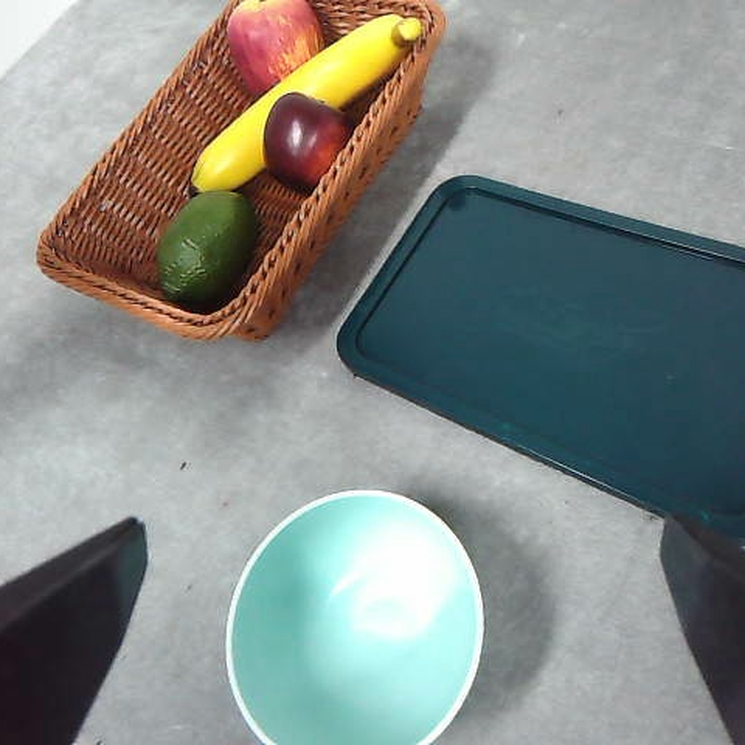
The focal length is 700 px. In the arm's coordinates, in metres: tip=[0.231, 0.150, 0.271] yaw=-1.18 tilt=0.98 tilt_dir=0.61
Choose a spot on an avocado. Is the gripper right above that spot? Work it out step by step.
Avocado: pixel (207, 244)
Spot straight below the gripper: (569, 719)
Error right in the picture ~ -0.186 m
Error up in the picture ~ 0.267 m
Picture right, in the arm's axes = (cos(yaw), sin(yaw)) = (cos(-1.18), sin(-1.18)) = (0.381, -0.925)
Picture up, in the arm's axes = (-sin(yaw), cos(yaw)) = (0.925, 0.381)
Move = error right * picture right + error up * picture up = -0.186 * (0.381, -0.925) + 0.267 * (0.925, 0.381) = (0.176, 0.274) m
Goal = tip + move = (0.231, 0.150) + (0.176, 0.274) = (0.407, 0.424) m
Length of the move = sqrt(0.176**2 + 0.274**2) = 0.326 m
Lined up (within 0.02 m)? 0.326 >= 0.02, so no
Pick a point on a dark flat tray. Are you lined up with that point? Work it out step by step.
Dark flat tray: pixel (609, 349)
Spot straight below the gripper: (569, 719)
Error right in the picture ~ 0.046 m
Error up in the picture ~ 0.186 m
Picture right, in the arm's axes = (cos(yaw), sin(yaw)) = (cos(-1.18), sin(-1.18)) = (0.381, -0.925)
Picture up, in the arm's axes = (-sin(yaw), cos(yaw)) = (0.925, 0.381)
Move = error right * picture right + error up * picture up = 0.046 * (0.381, -0.925) + 0.186 * (0.925, 0.381) = (0.190, 0.028) m
Goal = tip + move = (0.231, 0.150) + (0.190, 0.028) = (0.421, 0.178) m
Length of the move = sqrt(0.190**2 + 0.028**2) = 0.192 m
Lined up (within 0.02 m)? 0.192 >= 0.02, so no
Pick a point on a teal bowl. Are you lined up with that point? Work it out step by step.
Teal bowl: pixel (356, 618)
Spot straight below the gripper: (569, 719)
Error right in the picture ~ -0.104 m
Error up in the picture ~ 0.049 m
Picture right, in the arm's axes = (cos(yaw), sin(yaw)) = (cos(-1.18), sin(-1.18)) = (0.381, -0.925)
Picture up, in the arm's axes = (-sin(yaw), cos(yaw)) = (0.925, 0.381)
Move = error right * picture right + error up * picture up = -0.104 * (0.381, -0.925) + 0.049 * (0.925, 0.381) = (0.006, 0.115) m
Goal = tip + move = (0.231, 0.150) + (0.006, 0.115) = (0.237, 0.265) m
Length of the move = sqrt(0.006**2 + 0.115**2) = 0.115 m
Lined up (within 0.02 m)? 0.115 >= 0.02, so no
